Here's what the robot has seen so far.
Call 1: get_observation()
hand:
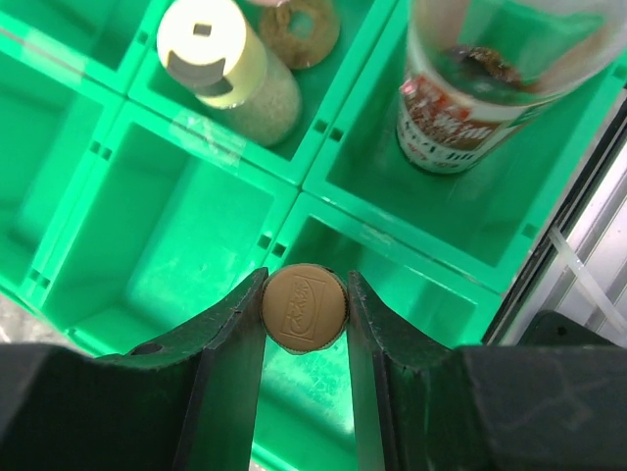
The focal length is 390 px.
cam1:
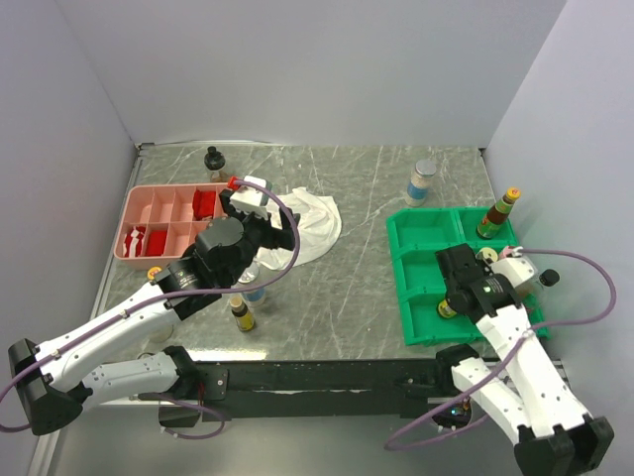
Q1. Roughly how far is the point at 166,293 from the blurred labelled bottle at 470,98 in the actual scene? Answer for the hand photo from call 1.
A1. 26.6 cm.

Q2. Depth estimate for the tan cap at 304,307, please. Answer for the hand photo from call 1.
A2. 12.6 cm.

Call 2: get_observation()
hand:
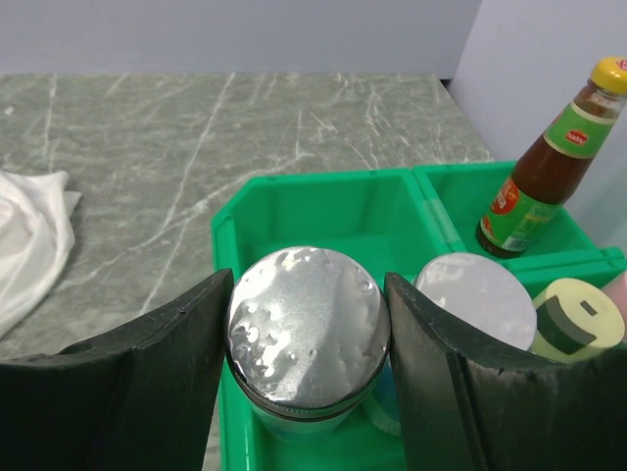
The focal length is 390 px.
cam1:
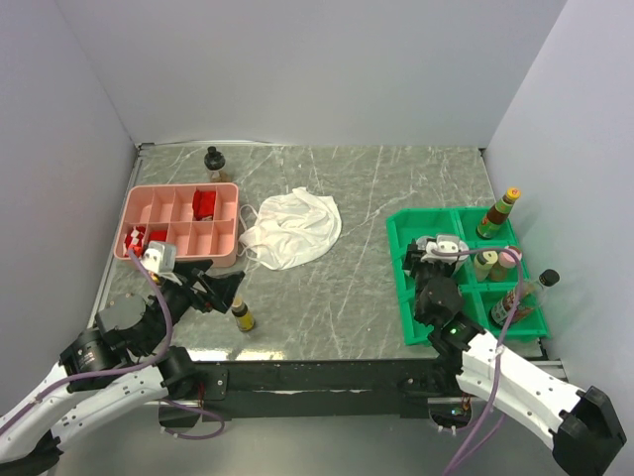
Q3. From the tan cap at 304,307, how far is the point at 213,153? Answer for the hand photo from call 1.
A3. 12.7 cm.

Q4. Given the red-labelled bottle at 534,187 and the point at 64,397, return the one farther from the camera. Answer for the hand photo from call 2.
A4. The red-labelled bottle at 534,187.

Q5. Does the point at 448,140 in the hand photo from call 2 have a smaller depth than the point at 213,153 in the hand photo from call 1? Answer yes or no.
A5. No.

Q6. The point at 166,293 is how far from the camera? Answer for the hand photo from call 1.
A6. 30.6 cm.

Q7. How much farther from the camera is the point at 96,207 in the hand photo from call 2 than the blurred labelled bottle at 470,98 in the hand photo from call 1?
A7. 25.9 cm.

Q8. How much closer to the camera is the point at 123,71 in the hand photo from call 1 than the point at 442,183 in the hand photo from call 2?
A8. 13.2 cm.

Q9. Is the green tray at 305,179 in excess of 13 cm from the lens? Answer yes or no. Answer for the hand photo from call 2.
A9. Yes.

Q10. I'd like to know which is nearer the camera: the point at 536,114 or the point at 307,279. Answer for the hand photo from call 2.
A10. The point at 307,279.

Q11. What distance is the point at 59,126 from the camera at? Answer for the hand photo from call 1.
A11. 31.8 cm.

